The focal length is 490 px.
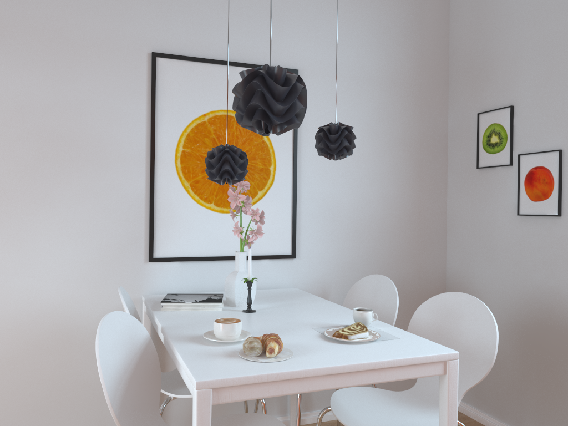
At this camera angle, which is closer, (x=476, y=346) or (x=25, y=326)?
(x=476, y=346)

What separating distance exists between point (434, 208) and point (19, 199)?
2.34m

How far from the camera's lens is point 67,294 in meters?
2.34

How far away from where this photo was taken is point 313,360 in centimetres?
142

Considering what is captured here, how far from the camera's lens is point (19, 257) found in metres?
2.27

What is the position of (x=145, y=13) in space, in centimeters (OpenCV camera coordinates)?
(-62, -97, 246)

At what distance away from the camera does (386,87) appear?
9.70 ft

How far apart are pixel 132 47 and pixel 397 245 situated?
1867mm

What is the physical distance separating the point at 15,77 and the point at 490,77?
249cm

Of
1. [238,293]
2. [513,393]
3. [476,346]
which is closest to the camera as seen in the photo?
[476,346]

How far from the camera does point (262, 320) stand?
1.92 metres

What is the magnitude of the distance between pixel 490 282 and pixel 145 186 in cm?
197

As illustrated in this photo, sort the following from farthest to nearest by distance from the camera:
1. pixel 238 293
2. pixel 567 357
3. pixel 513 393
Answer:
pixel 513 393, pixel 567 357, pixel 238 293

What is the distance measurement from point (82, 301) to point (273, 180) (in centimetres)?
115

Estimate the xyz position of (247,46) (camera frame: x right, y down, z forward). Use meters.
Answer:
(-0.12, -0.87, 2.65)

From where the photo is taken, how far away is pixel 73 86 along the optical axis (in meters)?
2.35

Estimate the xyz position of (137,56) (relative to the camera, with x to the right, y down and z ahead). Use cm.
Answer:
(-66, -75, 245)

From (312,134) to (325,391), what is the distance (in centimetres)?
147

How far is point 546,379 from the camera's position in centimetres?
243

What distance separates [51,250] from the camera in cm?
232

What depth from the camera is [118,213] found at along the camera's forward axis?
2.42m

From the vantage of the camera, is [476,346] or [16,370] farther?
[16,370]

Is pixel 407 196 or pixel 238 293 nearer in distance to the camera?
pixel 238 293
